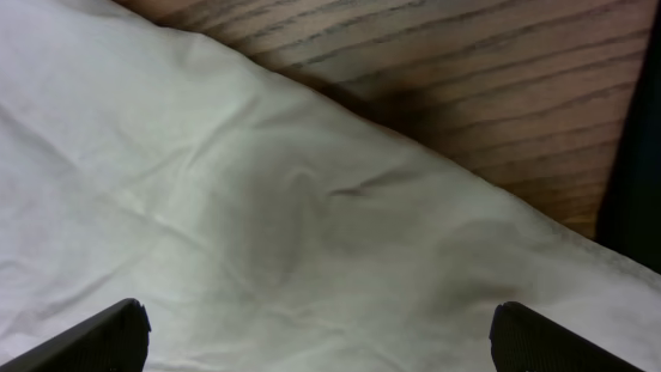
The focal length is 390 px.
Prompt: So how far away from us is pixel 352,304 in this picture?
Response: 18.6 cm.

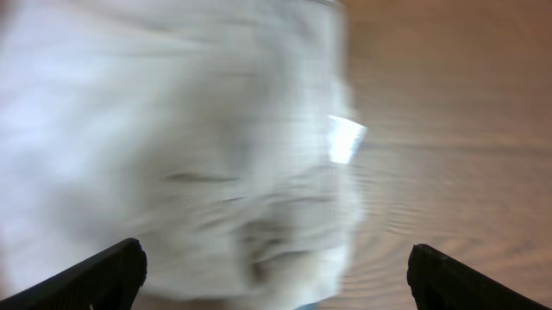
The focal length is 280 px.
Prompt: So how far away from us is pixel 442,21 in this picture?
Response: 26.7 cm.

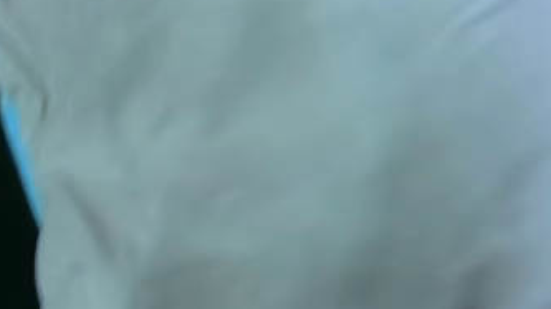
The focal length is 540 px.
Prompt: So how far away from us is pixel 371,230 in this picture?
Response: 19.5 cm.

